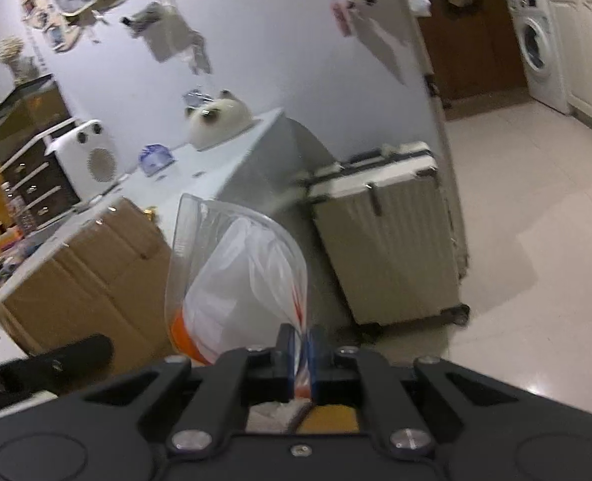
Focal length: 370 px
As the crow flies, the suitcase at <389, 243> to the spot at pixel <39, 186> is 116.2 centimetres.
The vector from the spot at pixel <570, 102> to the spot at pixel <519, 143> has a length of 53.3 centimetres.
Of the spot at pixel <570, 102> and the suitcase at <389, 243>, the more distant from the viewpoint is the spot at pixel <570, 102>.
